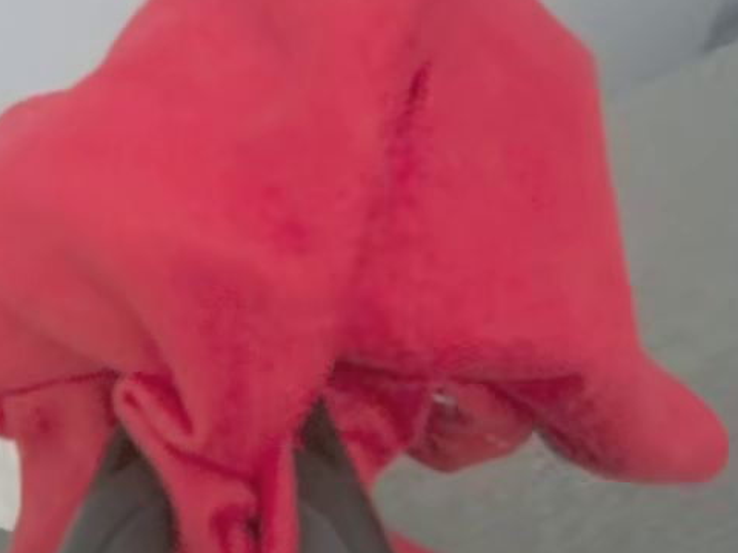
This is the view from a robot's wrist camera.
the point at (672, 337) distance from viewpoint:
0.26 metres
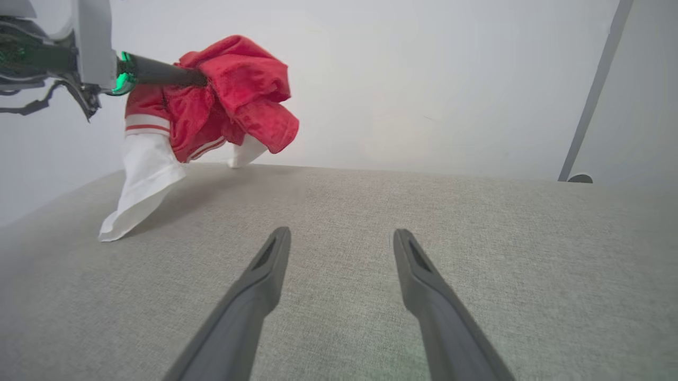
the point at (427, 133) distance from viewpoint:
0.52 metres
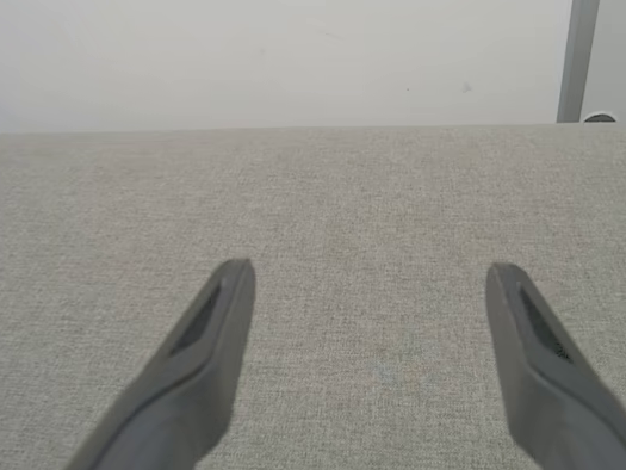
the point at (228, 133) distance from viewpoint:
0.46 metres
